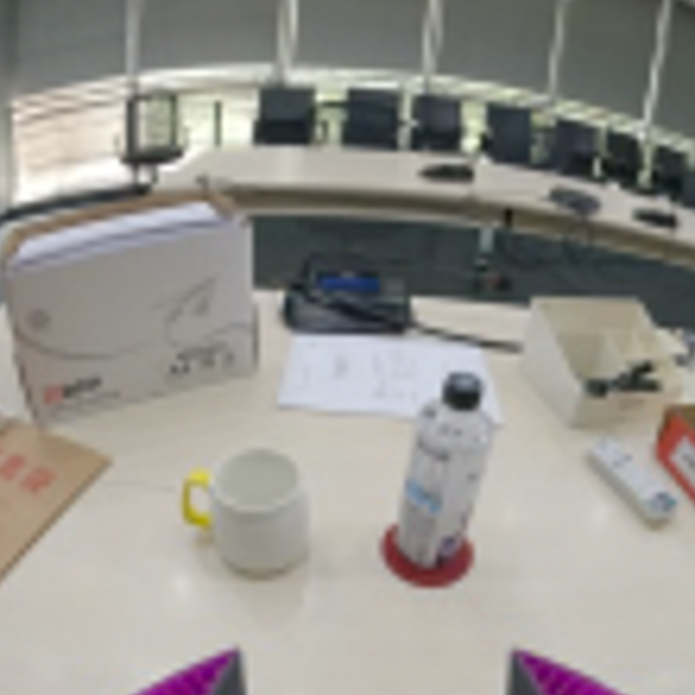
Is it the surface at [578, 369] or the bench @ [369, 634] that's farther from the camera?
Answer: The surface at [578, 369].
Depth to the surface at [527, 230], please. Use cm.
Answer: 201.7 cm.
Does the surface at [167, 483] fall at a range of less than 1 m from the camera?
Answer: Yes.
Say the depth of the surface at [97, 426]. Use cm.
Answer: 65.4 cm.
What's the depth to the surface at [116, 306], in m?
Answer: 0.626 m.
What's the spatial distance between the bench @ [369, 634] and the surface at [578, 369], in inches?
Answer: 21.7 in.
